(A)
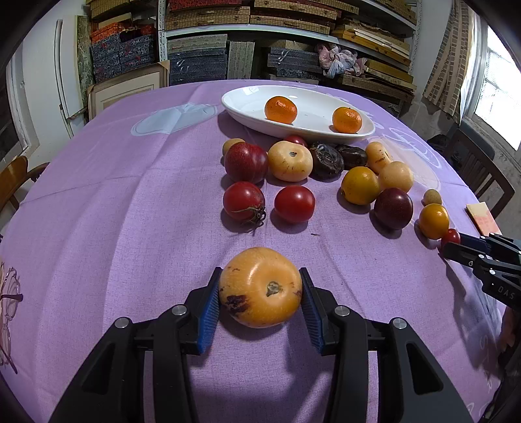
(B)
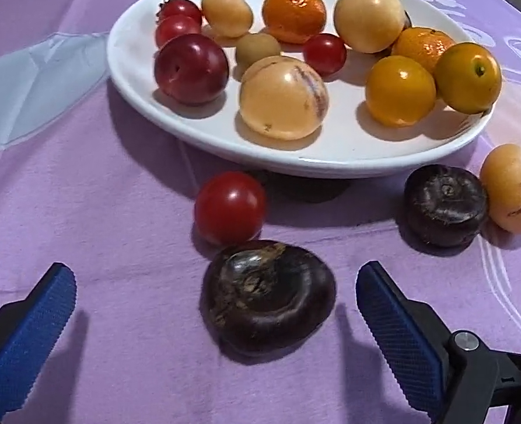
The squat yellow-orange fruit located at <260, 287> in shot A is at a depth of 9 cm.
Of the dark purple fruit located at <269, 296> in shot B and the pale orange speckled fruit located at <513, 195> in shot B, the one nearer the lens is the dark purple fruit.
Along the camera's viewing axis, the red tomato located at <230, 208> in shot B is 14 cm out.
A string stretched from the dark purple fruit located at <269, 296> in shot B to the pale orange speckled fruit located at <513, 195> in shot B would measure 12 cm.
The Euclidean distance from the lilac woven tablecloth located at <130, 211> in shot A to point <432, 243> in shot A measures 32 cm.
